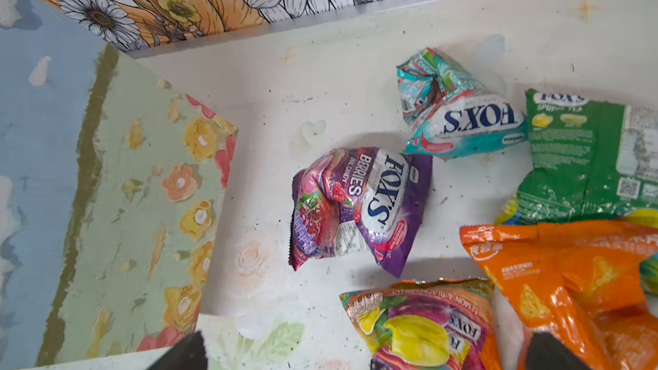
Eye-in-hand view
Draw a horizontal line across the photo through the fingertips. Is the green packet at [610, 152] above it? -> Yes.
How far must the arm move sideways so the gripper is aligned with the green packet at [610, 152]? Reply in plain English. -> The side-to-side move that centers the gripper on the green packet at [610, 152] is 18.0cm right.
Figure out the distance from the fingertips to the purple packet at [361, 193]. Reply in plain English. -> The distance separating the purple packet at [361, 193] from the fingertips is 19.0cm.
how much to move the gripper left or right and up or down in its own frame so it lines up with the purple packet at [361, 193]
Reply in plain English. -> The in-plane displacement from the gripper axis to the purple packet at [361, 193] amounts to 0.1cm left and 6.1cm down.
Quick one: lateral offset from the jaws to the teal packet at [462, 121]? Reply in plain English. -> Relative to the jaws, the side-to-side position of the teal packet at [462, 121] is 8.5cm right.
